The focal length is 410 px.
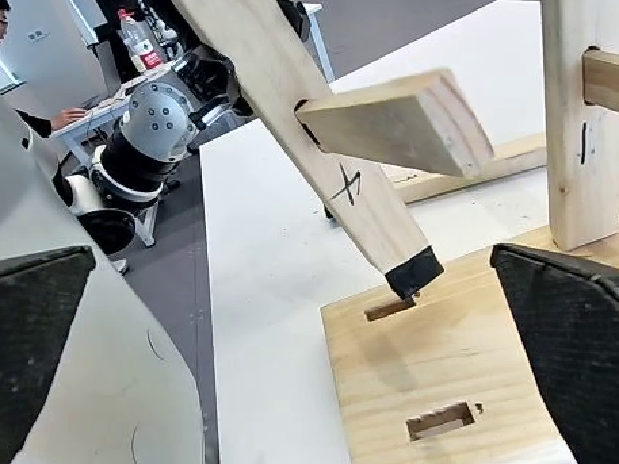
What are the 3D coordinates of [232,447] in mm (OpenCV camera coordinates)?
(-55, 153, 290)

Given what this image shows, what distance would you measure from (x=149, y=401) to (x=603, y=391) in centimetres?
19.8

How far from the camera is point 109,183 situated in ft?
1.14

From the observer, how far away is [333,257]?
41.5cm

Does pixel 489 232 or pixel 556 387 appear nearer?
pixel 556 387

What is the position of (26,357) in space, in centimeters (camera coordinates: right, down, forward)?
(-5.1, 2.3, 7.2)

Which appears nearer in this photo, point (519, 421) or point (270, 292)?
point (519, 421)

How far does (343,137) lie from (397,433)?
0.538 ft

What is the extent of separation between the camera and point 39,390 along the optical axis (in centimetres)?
7.5

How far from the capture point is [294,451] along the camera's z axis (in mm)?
271

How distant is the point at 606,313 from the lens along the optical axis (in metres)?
0.07

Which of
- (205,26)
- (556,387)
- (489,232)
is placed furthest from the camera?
(489,232)

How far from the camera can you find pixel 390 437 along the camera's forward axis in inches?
9.08

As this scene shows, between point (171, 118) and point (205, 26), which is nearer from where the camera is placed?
point (205, 26)

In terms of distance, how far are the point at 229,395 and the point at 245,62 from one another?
25.4 centimetres

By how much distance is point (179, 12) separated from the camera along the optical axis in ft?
0.63

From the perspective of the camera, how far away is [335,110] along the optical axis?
177mm

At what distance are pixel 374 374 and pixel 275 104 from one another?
175 millimetres

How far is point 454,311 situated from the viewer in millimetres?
281

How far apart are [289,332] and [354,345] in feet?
0.29

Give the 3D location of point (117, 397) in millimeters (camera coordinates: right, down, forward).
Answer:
(-90, 77, 187)

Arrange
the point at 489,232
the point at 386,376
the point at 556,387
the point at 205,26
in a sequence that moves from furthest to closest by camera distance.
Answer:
1. the point at 489,232
2. the point at 386,376
3. the point at 205,26
4. the point at 556,387

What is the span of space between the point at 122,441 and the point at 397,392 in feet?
0.50
